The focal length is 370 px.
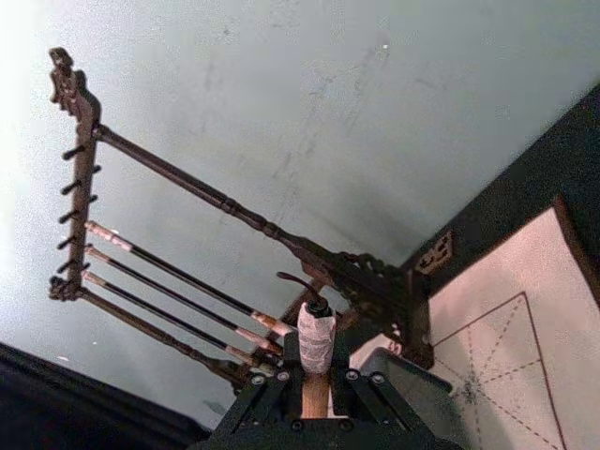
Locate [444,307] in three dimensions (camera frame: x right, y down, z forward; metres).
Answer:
(0.124, 0.070, 0.311)

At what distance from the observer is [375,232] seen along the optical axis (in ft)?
1.413

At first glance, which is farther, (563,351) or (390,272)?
(390,272)

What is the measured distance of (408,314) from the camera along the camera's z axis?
0.315 metres

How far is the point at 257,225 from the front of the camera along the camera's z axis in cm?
30.9

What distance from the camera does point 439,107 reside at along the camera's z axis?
1.062 ft

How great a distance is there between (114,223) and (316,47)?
39.2 cm

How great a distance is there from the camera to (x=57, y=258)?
654mm

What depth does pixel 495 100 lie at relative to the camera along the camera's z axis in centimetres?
30.8

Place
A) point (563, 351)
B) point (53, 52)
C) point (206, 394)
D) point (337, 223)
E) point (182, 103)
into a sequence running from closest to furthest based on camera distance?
point (563, 351) → point (53, 52) → point (182, 103) → point (337, 223) → point (206, 394)

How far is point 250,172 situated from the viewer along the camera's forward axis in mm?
421

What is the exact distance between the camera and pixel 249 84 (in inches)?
13.96

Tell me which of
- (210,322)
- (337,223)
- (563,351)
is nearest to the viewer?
(563,351)

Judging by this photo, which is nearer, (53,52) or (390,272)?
(53,52)

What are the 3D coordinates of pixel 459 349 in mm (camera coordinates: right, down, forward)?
(119, 91, 269)

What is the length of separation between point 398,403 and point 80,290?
1.444 ft

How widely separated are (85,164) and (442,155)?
326 millimetres

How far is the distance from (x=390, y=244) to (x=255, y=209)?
168 millimetres

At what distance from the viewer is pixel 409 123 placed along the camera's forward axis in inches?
13.37

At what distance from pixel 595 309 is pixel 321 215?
283 millimetres

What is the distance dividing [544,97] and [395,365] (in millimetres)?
245

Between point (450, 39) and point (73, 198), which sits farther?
point (73, 198)

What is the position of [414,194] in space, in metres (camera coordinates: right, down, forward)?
(0.122, -0.032, 0.385)
